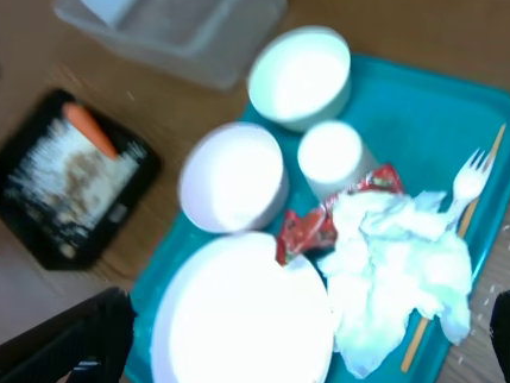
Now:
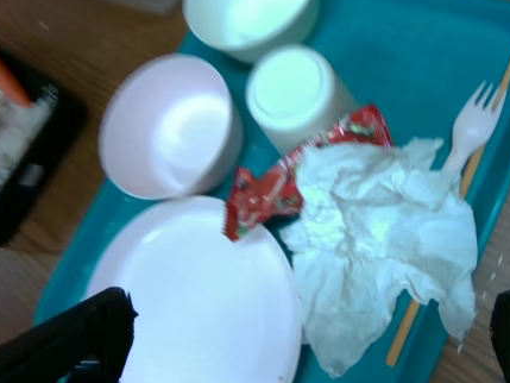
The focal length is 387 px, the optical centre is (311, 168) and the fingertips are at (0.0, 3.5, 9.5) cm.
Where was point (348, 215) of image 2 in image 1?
[371, 247]
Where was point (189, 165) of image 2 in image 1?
[246, 208]
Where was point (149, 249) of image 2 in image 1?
[211, 271]
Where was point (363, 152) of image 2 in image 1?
[383, 198]
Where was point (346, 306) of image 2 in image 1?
[369, 320]
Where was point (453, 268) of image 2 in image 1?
[453, 291]
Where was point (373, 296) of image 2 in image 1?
[391, 313]
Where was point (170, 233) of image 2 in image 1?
[230, 259]
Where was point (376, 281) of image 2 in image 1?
[393, 300]
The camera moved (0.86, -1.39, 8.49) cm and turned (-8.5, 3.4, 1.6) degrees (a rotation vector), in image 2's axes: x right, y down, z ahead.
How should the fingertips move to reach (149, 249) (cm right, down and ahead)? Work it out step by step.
In image 1: (211, 271)
Lens distortion: small
Without the rotation = (211, 271) rotated by (8.5, -3.4, -1.6) degrees = (191, 216)
Disparity in x = 191 − 149 = 42 px
Pixels from centre = 191 − 311 = -120 px
Depth = (focal length × move right − pixels from centre × move ahead) ÷ disparity = (387 × 0.86 − (-120) × 8.49) ÷ 42 = (332.82 − (-1018.8)) ÷ 42 = 1351.62 ÷ 42 = 32.2 cm
Right of the camera ≈ -13.6 cm
Down from the camera ≈ 6.7 cm
Offset = (right, down, depth) − fingertips = (-13.6, 6.7, 32.2) − (0.0, 3.5, 9.5) = (-13.6, 3.2, 22.7) cm
Between the fingers? no
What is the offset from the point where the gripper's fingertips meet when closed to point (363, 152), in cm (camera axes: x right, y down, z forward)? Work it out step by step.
In image 1: (383, 198)
Lens distortion: small, but the parallax is too slight for a reliable depth
Estimated depth ≈ 22.4 cm
Right of the camera = (x − centre x) × depth ÷ focal length = (363 − 311) × 22.4 ÷ 387 = 3.0 cm
Down from the camera = (y − centre y) × depth ÷ focal length = (152 − 168) × 22.4 ÷ 387 = -0.9 cm
Offset = (right, down, depth) − fingertips = (3.0, -0.9, 22.4) − (0.0, 3.5, 9.5) = (3.0, -4.4, 12.9) cm
Between the fingers? no
